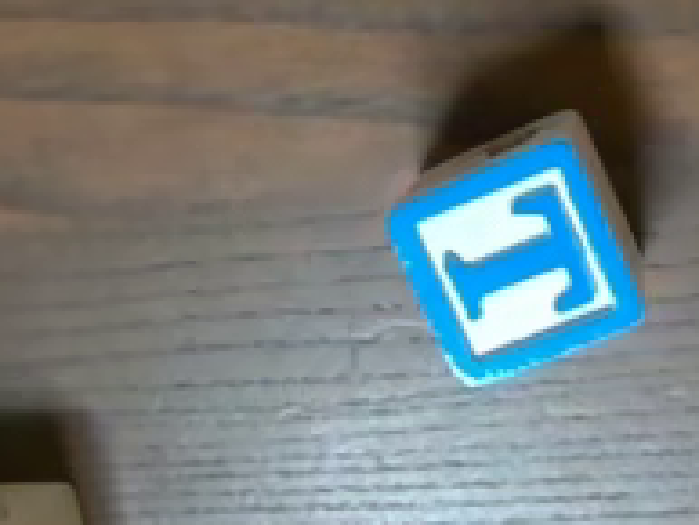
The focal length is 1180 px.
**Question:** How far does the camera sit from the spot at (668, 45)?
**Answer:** 18.6 centimetres

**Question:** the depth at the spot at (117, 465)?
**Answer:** 22.8 centimetres

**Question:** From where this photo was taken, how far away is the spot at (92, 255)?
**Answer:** 21.8 centimetres

